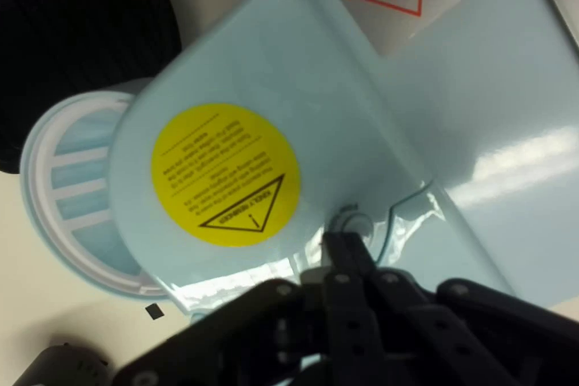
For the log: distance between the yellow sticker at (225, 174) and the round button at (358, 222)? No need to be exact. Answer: 6 cm
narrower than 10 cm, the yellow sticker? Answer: yes
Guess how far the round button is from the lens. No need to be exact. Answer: 17 cm
